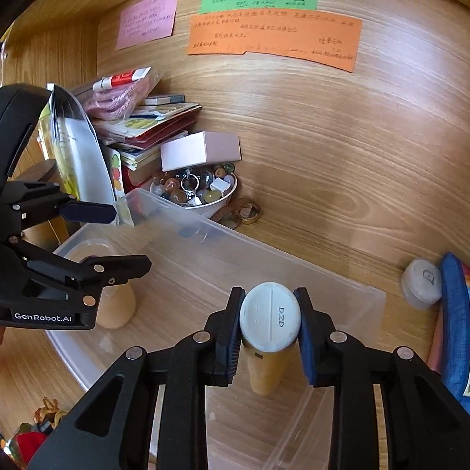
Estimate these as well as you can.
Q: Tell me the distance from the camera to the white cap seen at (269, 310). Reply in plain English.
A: That's 3.5 inches.
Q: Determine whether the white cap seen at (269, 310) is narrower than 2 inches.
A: Yes.
